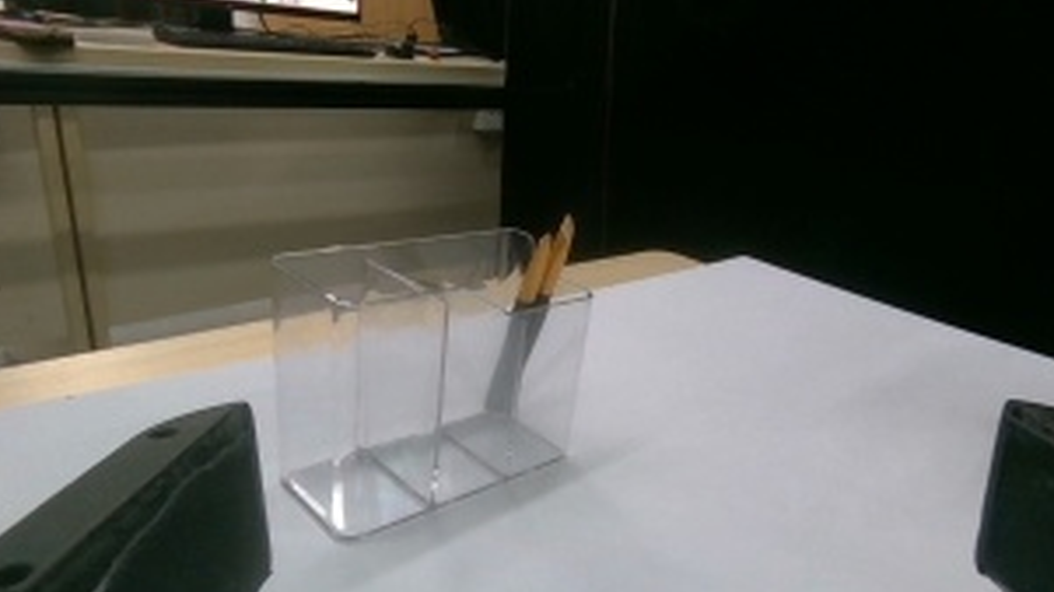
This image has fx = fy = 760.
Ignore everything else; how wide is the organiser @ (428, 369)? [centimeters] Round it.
13 cm

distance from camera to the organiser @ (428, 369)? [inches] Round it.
11 in

